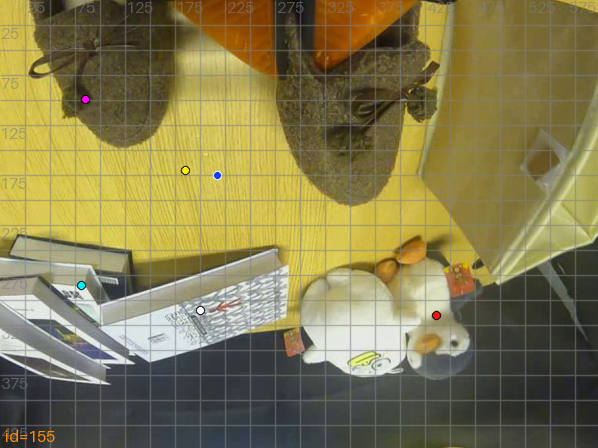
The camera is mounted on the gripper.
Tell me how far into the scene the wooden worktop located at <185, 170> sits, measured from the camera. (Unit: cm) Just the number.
28.4
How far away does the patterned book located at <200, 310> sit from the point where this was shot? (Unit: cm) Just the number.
37.1
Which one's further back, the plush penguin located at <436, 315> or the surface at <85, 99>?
plush penguin located at <436, 315>
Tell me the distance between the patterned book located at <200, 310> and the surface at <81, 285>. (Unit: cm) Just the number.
15.1
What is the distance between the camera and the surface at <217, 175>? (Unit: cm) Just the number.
29.9
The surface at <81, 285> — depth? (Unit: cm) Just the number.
28.4
